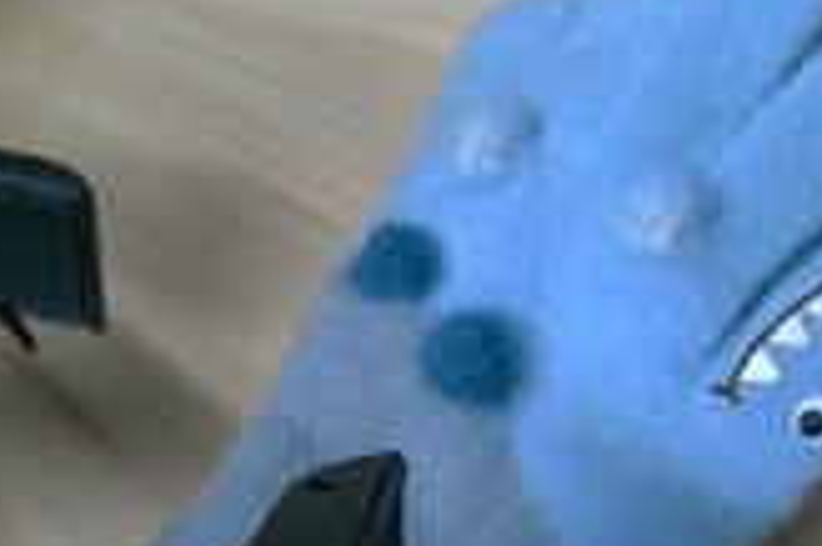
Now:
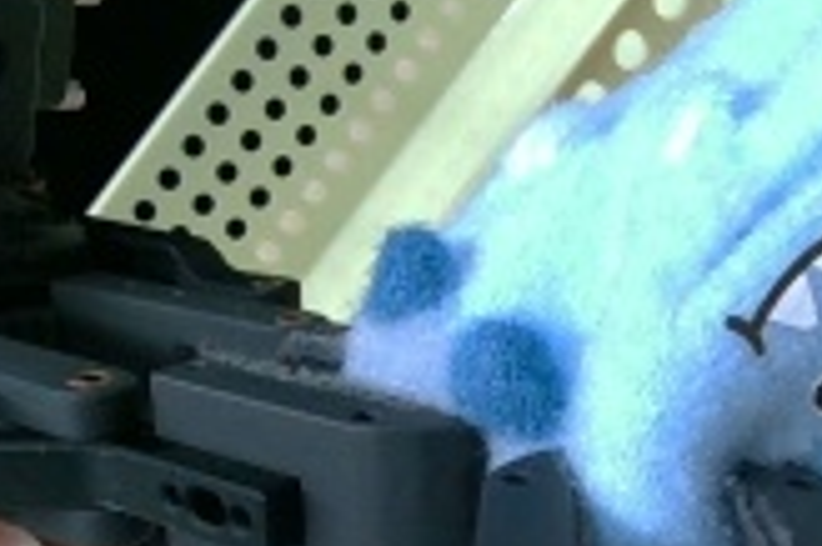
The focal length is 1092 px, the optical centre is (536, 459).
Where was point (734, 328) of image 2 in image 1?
moved
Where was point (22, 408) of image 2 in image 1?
moved
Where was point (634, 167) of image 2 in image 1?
moved
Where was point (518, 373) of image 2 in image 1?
moved
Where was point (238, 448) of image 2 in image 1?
moved
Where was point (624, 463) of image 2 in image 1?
moved
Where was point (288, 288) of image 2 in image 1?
moved
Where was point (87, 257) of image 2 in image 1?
moved
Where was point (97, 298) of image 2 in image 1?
moved
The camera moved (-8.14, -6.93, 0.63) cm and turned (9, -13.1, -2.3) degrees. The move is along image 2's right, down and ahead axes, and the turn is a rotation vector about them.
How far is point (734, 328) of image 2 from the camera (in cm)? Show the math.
In image 1: it moved, so can't triangulate
Estimated depth: about 9.2 cm
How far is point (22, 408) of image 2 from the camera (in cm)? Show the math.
In image 1: it moved, so can't triangulate
Estimated depth: about 12.5 cm
